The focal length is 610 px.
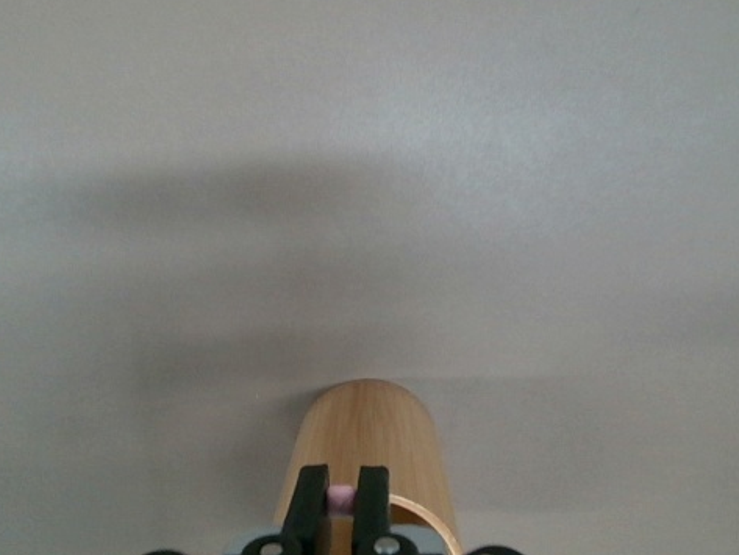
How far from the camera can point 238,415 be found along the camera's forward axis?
358 mm

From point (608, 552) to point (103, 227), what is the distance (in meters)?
0.360

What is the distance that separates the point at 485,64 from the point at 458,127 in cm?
3.5

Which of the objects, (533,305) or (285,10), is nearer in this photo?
(285,10)

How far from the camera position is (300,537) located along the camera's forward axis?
12.6 centimetres

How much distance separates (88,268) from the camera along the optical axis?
342 mm

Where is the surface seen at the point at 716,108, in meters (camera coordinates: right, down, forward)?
(0.191, -0.093, 0.325)

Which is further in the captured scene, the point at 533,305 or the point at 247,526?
the point at 247,526

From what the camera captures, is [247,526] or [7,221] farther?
[247,526]

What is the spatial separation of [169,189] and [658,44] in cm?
27.7

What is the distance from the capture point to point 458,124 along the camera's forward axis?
0.328m

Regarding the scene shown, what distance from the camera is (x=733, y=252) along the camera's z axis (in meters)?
0.339

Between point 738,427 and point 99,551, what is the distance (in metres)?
0.398

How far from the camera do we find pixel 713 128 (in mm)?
327

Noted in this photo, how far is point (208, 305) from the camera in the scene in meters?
0.346

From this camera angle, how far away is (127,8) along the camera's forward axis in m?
0.318

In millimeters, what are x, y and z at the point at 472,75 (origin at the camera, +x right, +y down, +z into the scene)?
(55, -108, 323)
